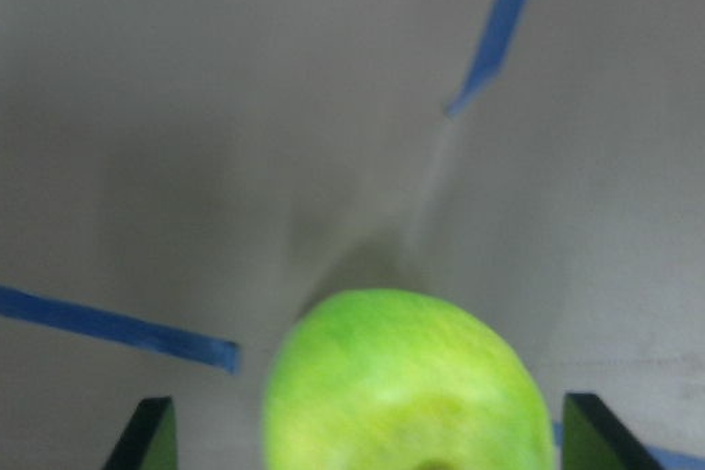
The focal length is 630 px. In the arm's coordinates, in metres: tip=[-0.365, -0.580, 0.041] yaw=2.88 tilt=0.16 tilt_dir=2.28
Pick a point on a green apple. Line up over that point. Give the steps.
Green apple: pixel (406, 399)
Going straight down, the gripper lands at: (364, 408)
Error right in the picture ≈ 0.010 m
Error up in the picture ≈ 0.003 m
Picture right, in the arm's axes = (cos(yaw), sin(yaw)) = (cos(2.88), sin(2.88)) = (-0.966, 0.259)
Picture up, in the arm's axes = (-sin(yaw), cos(yaw)) = (-0.259, -0.966)
Move = error right × picture right + error up × picture up = 0.010 × (-0.966, 0.259) + 0.003 × (-0.259, -0.966) = (-0.010, 0.000) m
Target = tip + move = (-0.365, -0.580) + (-0.010, 0.000) = (-0.375, -0.580) m
Distance to move = √((-0.010)² + 0.000²) = 0.010 m
Lined up before moving (within 0.02 m)? 0.010 < 0.02, so yes
